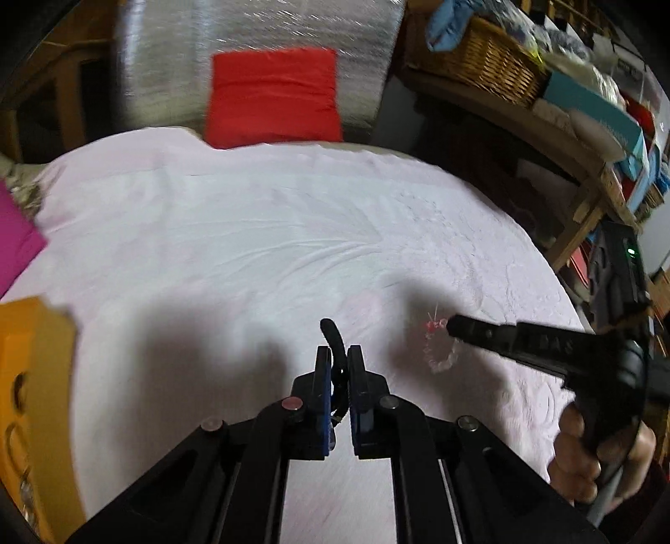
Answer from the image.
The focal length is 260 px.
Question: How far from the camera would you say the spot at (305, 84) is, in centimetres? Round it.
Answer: around 60 centimetres

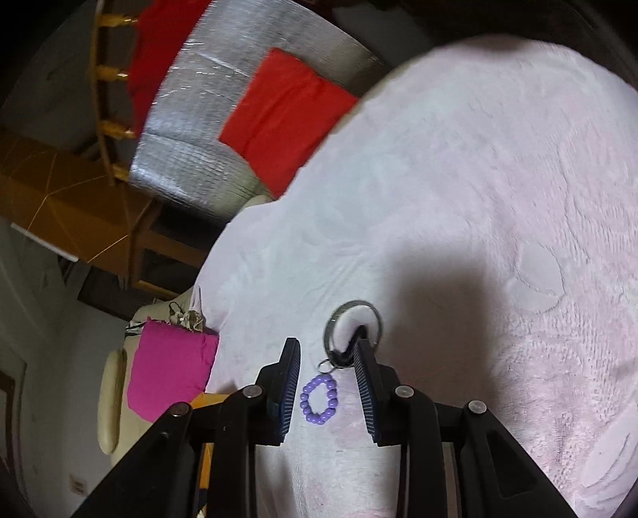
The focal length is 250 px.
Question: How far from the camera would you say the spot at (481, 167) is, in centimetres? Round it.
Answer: around 17 centimetres

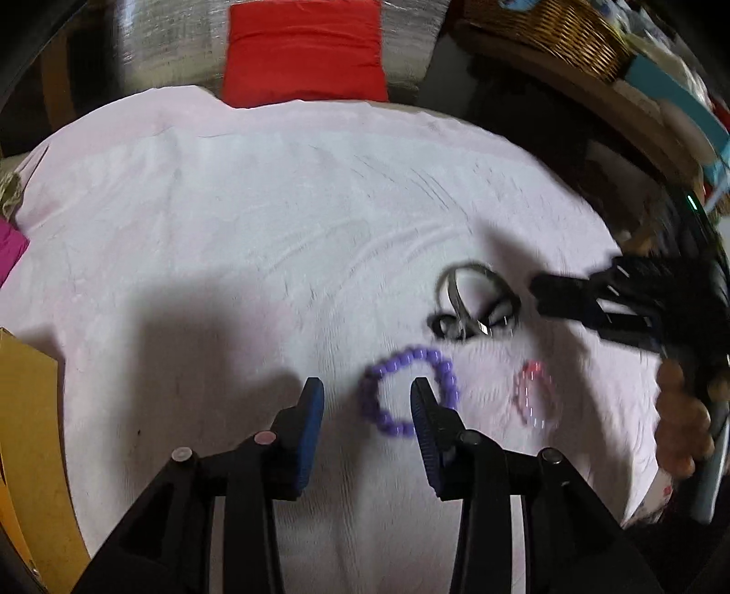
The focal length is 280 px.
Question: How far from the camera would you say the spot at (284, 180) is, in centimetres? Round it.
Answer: around 24 centimetres

